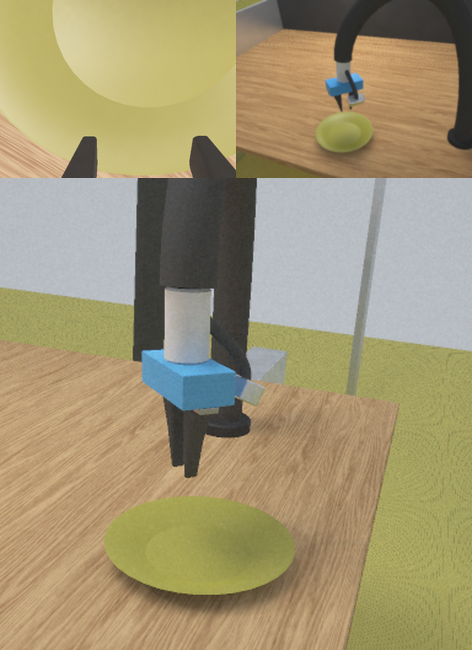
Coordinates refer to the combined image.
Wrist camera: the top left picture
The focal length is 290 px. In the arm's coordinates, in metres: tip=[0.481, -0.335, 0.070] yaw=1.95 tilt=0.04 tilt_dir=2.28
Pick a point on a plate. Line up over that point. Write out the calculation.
Plate: pixel (143, 29)
Going straight down, the gripper lands at: (123, 45)
Error right in the picture ≈ 0.012 m
Error up in the picture ≈ 0.010 m
Picture right, in the arm's axes = (cos(yaw), sin(yaw)) = (cos(1.95), sin(1.95)) = (-0.370, 0.929)
Picture up, in the arm's axes = (-sin(yaw), cos(yaw)) = (-0.929, -0.370)
Move = error right * picture right + error up * picture up = 0.012 * (-0.370, 0.929) + 0.010 * (-0.929, -0.370) = (-0.014, 0.007) m
Target = tip + move = (0.481, -0.335) + (-0.014, 0.007) = (0.467, -0.328) m
Distance to move = sqrt((-0.014)^2 + 0.007^2) = 0.016 m
Already lined up (within 0.02 m)? 0.016 < 0.02, so yes
